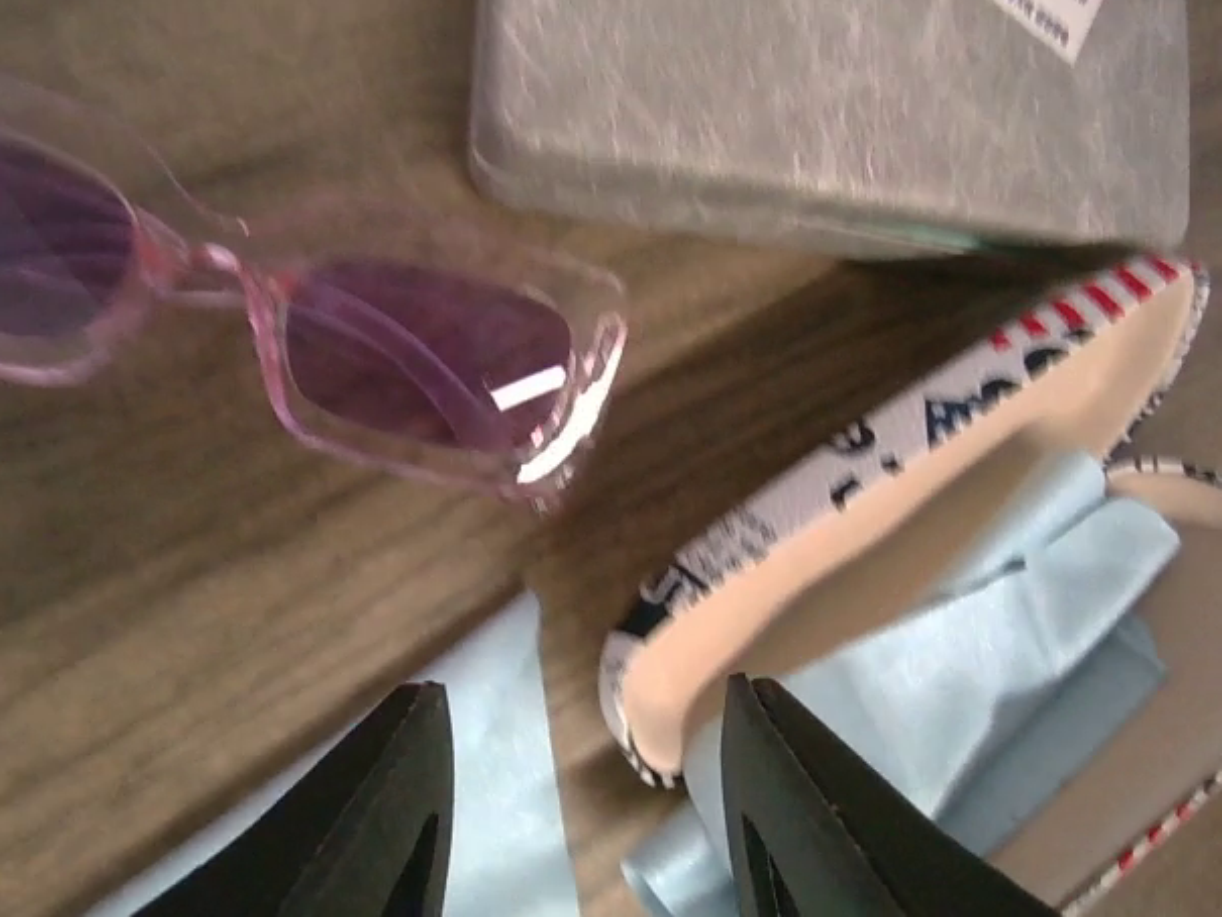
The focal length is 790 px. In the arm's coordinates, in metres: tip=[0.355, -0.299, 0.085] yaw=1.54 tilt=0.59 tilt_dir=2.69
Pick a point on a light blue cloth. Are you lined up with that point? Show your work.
Light blue cloth: pixel (510, 865)
Where the gripper would land: (505, 645)
Gap right in the picture ≈ 0.002 m
Gap up in the picture ≈ -0.047 m
Picture right, in the arm's axes = (cos(yaw), sin(yaw)) = (cos(1.54), sin(1.54)) = (0.031, 1.000)
Picture up, in the arm's axes = (-sin(yaw), cos(yaw)) = (-1.000, 0.031)
Move = gap right × picture right + gap up × picture up = 0.002 × (0.031, 1.000) + (-0.047) × (-1.000, 0.031) = (0.047, 0.001) m
Goal = tip + move = (0.355, -0.299) + (0.047, 0.001) = (0.402, -0.298) m
Length of the move = √(0.047² + 0.001²) = 0.047 m
Lined up (within 0.02 m)? 0.047 ≥ 0.02, so no
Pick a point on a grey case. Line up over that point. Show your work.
Grey case: pixel (833, 99)
Where the gripper would land: (505, 645)
Gap right in the picture ≈ 0.060 m
Gap up in the picture ≈ 0.106 m
Picture right, in the arm's axes = (cos(yaw), sin(yaw)) = (cos(1.54), sin(1.54)) = (0.031, 1.000)
Picture up, in the arm's axes = (-sin(yaw), cos(yaw)) = (-1.000, 0.031)
Move = gap right × picture right + gap up × picture up = 0.060 × (0.031, 1.000) + 0.106 × (-1.000, 0.031) = (-0.104, 0.063) m
Goal = tip + move = (0.355, -0.299) + (-0.104, 0.063) = (0.251, -0.236) m
Length of the move = √((-0.104)² + 0.063²) = 0.122 m
Lined up before moving (within 0.02 m)? 0.122 ≥ 0.02, so no
